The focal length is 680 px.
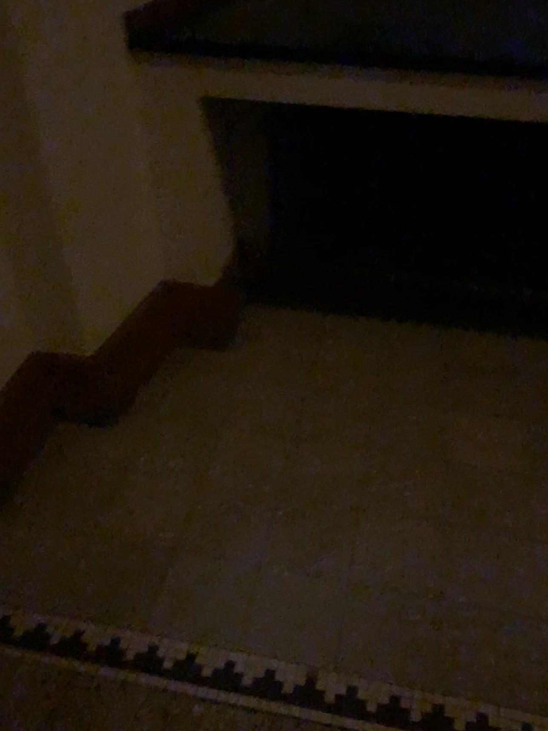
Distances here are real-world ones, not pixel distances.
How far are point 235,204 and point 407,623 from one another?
1.26m

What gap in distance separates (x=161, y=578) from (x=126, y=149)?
40.3 inches

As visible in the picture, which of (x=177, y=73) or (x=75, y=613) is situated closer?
(x=75, y=613)

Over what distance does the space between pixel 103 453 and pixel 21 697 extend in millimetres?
619

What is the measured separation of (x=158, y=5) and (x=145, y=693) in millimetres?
1532

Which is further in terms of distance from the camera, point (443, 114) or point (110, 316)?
point (110, 316)

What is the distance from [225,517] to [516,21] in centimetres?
181

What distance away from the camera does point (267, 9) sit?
2.16 meters

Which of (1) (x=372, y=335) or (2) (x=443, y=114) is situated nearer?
(2) (x=443, y=114)

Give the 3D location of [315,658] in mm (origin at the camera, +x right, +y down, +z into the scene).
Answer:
(83, 587, 1373)

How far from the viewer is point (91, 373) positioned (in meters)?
1.83

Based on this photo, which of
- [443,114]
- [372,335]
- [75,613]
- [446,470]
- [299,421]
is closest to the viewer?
[75,613]

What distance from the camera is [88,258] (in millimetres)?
1638

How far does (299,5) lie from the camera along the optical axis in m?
2.36

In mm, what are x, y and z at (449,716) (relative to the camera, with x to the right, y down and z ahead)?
(329, 656, 1284)

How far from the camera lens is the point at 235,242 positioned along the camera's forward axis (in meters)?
2.10

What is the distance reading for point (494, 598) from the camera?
4.82 ft

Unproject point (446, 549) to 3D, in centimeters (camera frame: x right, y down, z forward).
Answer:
(40, 42, 156)

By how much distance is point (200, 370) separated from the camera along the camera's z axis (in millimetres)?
2045

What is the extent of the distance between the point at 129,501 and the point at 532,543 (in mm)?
962

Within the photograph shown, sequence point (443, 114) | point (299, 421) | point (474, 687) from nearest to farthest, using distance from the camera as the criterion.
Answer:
point (474, 687) → point (443, 114) → point (299, 421)

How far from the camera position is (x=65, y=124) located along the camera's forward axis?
1430mm

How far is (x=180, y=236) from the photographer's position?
195 cm
